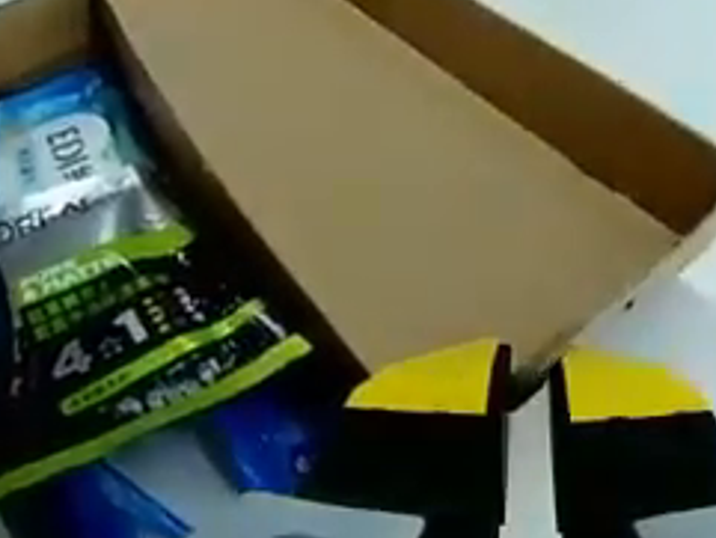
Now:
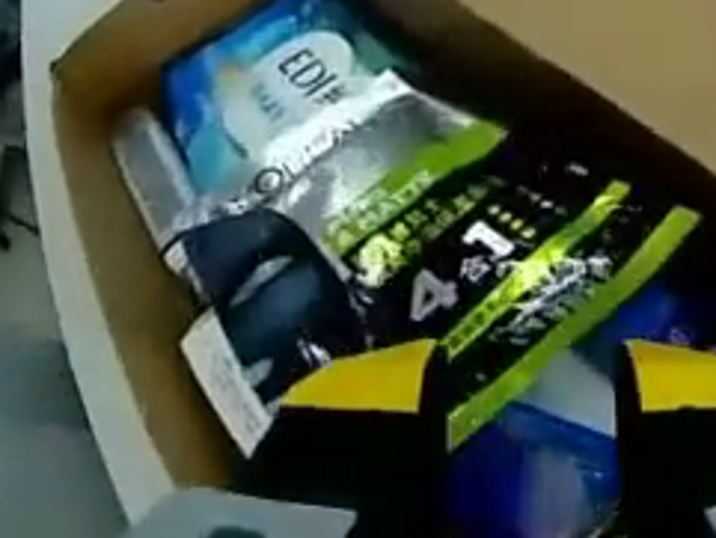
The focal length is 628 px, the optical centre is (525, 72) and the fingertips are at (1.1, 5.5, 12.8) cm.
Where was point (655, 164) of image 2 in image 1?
[285, 297]
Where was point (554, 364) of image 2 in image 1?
[140, 441]
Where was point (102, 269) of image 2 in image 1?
out of view
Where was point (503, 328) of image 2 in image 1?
[113, 403]
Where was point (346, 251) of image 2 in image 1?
[25, 306]
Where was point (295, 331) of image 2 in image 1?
out of view
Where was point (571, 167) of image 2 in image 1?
[219, 282]
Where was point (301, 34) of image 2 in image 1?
[76, 112]
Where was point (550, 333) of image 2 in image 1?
[142, 417]
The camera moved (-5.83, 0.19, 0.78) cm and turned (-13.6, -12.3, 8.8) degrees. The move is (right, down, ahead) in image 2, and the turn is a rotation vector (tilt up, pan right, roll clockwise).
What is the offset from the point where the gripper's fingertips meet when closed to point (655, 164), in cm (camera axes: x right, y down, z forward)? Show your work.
In image 1: (285, 297)
Lens distortion: too large to triangulate
Depth by eye ≈ 16.5 cm
Right of the camera = (x - centre x) * depth / focal length = (655 - 525) * 16.5 / 628 = 3.4 cm
Down from the camera = (y - centre y) * depth / focal length = (164 - 72) * 16.5 / 628 = 2.4 cm
Offset = (right, down, depth) - fingertips = (3.4, 2.4, 16.5) - (1.1, 5.5, 12.8) = (2.3, -3.1, 3.7) cm
Would closing now pinch that exact spot? no
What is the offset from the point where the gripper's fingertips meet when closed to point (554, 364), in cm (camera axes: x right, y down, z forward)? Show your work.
In image 1: (140, 441)
Lens distortion: too large to triangulate
Depth by eye ≈ 14.9 cm
Right of the camera ≈ 0.7 cm
Down from the camera ≈ 7.5 cm
Offset = (right, down, depth) - fingertips = (0.7, 7.5, 14.9) - (1.1, 5.5, 12.8) = (-0.4, 2.0, 2.1) cm
Would closing now pinch that exact spot? no
